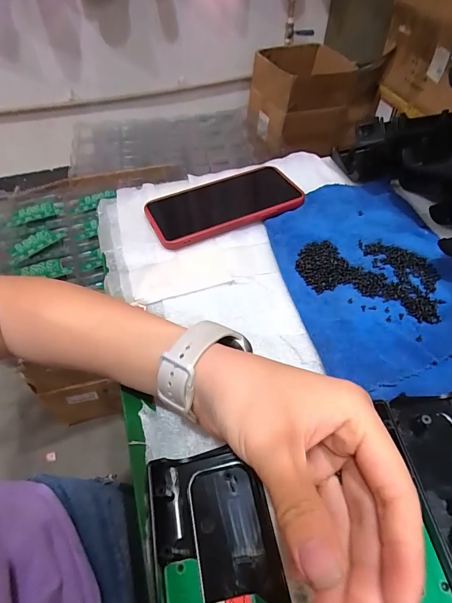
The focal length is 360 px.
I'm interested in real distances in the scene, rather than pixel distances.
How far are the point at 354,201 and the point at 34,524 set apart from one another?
44.9 centimetres

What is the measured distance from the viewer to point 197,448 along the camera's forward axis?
0.246 meters

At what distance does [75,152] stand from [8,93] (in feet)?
0.930

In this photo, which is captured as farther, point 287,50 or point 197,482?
point 287,50

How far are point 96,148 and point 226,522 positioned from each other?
4.848 ft

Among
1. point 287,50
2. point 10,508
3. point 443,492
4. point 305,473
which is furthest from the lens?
point 287,50

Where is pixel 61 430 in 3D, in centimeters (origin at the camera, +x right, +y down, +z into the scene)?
(-47.5, 37.4, 103.8)

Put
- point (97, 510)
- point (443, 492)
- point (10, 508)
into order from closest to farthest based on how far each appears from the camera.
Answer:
point (443, 492) → point (10, 508) → point (97, 510)

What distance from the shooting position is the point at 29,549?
30.2 centimetres

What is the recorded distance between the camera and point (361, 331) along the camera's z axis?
0.295m

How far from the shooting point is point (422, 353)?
0.925ft

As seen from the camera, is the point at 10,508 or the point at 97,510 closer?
the point at 10,508

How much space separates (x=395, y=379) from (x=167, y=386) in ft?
0.573

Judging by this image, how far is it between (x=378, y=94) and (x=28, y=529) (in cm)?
167.8

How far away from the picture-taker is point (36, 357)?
0.922 feet

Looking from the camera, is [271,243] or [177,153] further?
[177,153]

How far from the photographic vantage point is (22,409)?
1.047m

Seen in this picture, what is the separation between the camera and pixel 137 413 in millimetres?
269

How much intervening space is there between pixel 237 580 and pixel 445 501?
0.135 meters

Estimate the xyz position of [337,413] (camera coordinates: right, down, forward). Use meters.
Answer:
(0.051, 0.052, 0.165)

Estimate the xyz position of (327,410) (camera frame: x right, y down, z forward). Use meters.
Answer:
(0.047, 0.050, 0.166)

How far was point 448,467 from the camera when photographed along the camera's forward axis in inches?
9.25

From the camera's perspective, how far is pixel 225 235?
1.208 ft
